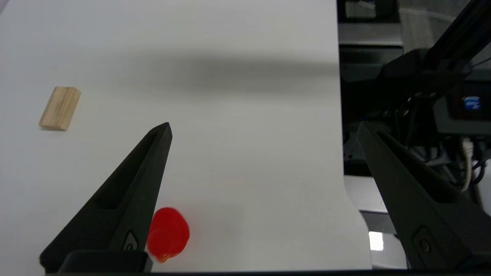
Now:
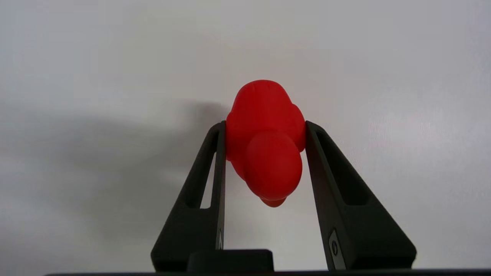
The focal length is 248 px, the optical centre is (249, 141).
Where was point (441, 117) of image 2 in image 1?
[258, 188]
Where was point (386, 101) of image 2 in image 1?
[226, 181]
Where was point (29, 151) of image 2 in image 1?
[12, 226]
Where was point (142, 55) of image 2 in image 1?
[92, 164]
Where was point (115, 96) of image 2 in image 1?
[73, 187]
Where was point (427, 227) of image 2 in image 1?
[254, 260]
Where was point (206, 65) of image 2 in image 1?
hidden
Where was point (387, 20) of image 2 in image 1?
[225, 137]
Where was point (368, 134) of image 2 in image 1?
[216, 201]
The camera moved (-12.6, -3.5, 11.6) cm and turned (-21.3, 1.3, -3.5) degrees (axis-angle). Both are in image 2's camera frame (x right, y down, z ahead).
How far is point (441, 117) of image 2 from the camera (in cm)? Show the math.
Match in image 1: (258, 188)
Lens distortion: small
Corrected for the turn = (258, 188) rotated by (21.3, -1.3, 3.5) degrees = (252, 95)
Parallax in x = 252 − 441 = -189 px
Pixels from centre = 252 − 249 = 3 px
Depth = (focal length × move right − pixels from centre × move ahead) / parallax = (248 × (-12.6) − 3 × 11.6) / (-189) = (-3124.8 − 34.8) / (-189) = -3159.6 / (-189) = 16.7 cm
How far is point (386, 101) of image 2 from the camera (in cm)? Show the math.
Match in image 1: (226, 181)
Lens distortion: small
Corrected for the turn = (226, 181) rotated by (21.3, -1.3, 3.5) degrees = (220, 86)
Parallax in x = 220 − 386 = -166 px
Pixels from centre = 220 − 249 = -29 px
Depth = (focal length × move right − pixels from centre × move ahead) / parallax = (248 × (-12.6) − (-29) × 11.6) / (-166) = (-3124.8 − (-336.4)) / (-166) = -2788.4 / (-166) = 16.8 cm
